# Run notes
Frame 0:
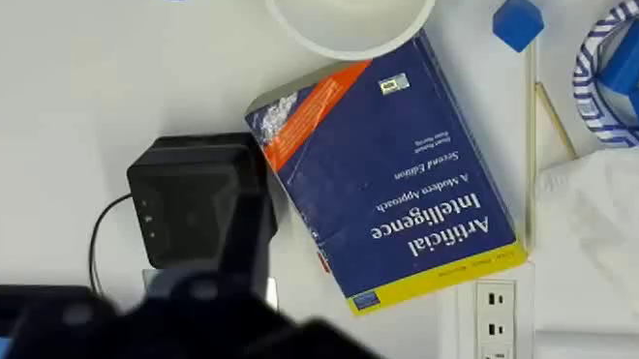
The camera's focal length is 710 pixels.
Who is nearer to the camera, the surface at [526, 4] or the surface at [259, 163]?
Pretty sure it's the surface at [526, 4].
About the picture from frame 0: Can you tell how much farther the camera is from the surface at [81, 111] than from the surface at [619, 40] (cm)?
Around 15.6 centimeters deeper.
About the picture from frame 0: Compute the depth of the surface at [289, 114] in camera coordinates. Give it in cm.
Estimated at 67.7 centimeters.
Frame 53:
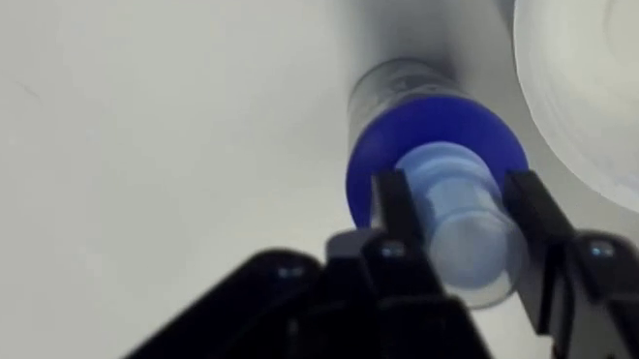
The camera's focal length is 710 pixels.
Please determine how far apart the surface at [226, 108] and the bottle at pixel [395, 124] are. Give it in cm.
approx 15.8 centimeters
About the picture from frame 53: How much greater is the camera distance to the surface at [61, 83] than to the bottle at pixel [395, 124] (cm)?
Roughly 14.1 centimeters.
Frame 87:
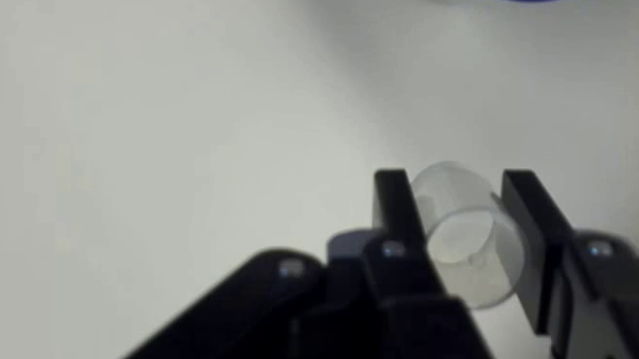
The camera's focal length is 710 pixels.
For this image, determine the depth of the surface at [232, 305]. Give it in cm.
Somewhere near 11.1 centimeters.
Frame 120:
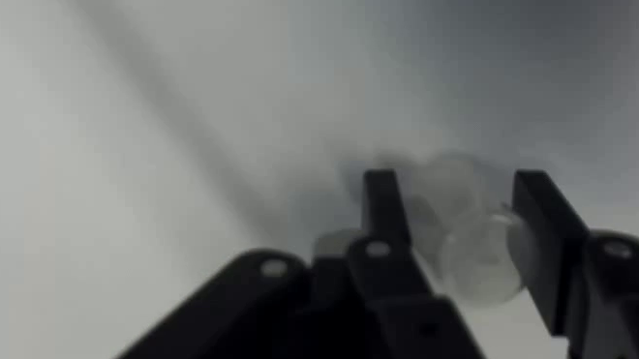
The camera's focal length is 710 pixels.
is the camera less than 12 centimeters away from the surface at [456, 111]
no
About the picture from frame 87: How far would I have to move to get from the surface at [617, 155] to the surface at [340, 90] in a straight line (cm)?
Just about 12.9 centimeters.
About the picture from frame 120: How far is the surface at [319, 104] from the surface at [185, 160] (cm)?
I get 4.0 centimeters.
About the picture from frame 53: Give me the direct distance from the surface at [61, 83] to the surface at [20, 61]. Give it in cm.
The distance is about 2.1 centimeters.
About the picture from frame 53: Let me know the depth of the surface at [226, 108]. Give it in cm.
34.1 centimeters.
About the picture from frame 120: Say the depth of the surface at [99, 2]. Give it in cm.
Its depth is about 18.9 centimeters.
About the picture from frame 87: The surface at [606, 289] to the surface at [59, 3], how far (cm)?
Best guess: 27.2 centimeters.
